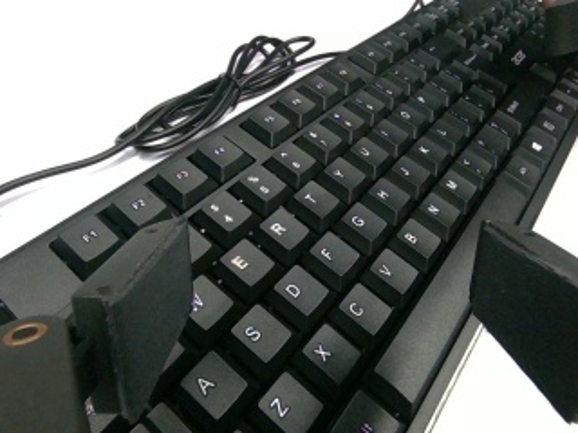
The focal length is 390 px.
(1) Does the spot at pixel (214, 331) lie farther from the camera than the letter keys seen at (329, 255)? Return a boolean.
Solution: false
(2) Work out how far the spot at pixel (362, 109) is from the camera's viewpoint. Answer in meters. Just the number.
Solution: 0.184
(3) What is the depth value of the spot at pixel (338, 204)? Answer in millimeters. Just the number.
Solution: 147
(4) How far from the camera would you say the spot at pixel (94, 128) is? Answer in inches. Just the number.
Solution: 7.1
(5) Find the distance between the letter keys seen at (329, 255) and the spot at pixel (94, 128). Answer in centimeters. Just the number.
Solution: 12.6
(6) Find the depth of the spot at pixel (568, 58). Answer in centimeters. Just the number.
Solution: 26.1
